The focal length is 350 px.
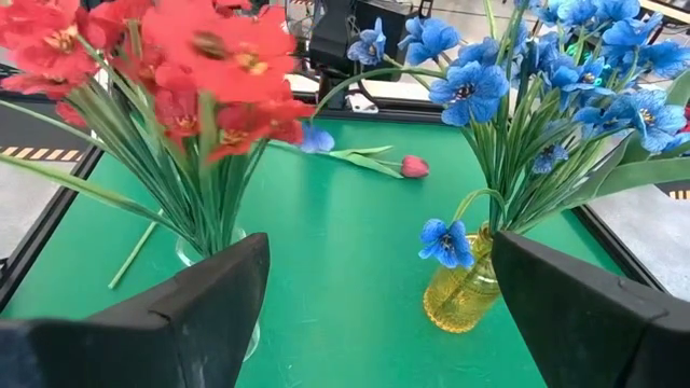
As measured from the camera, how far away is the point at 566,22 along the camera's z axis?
21.7 centimetres

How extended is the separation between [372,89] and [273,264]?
0.506m

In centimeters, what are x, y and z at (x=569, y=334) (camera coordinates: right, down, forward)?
(4.9, 3.1, 7.5)

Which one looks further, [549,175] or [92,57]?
[549,175]

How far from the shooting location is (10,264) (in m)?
0.358

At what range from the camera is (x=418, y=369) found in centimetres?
33.6

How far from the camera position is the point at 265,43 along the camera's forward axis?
5.29 inches

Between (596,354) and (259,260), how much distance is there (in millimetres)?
78

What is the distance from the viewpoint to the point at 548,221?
0.526m

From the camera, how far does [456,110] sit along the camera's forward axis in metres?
0.185

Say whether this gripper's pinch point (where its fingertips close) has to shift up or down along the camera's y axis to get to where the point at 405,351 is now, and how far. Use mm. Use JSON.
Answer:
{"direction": "down", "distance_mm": 140}

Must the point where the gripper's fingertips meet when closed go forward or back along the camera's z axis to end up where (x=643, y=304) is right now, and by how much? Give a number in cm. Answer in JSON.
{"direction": "back", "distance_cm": 4.7}

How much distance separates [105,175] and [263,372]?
0.359 metres

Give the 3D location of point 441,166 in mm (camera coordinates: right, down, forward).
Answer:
(167, -47, 599)

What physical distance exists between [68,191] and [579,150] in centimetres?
55.8

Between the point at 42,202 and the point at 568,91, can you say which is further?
the point at 42,202

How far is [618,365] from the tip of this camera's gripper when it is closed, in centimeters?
6.2

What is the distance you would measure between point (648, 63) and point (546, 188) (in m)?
0.093

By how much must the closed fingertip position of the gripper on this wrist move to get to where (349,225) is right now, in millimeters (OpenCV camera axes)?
(-4, 24, 358)

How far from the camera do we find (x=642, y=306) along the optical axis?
2.42 inches

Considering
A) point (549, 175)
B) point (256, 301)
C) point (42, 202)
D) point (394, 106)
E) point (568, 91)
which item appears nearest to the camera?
point (256, 301)

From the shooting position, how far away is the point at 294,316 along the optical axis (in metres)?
0.360

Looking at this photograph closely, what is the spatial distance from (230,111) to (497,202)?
21.1cm

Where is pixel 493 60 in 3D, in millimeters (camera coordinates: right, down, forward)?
(86, -77, 200)

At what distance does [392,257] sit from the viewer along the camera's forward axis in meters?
0.436

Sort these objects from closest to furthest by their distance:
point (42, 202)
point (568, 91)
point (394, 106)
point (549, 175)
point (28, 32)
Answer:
1. point (28, 32)
2. point (568, 91)
3. point (549, 175)
4. point (42, 202)
5. point (394, 106)

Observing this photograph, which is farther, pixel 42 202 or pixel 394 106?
pixel 394 106
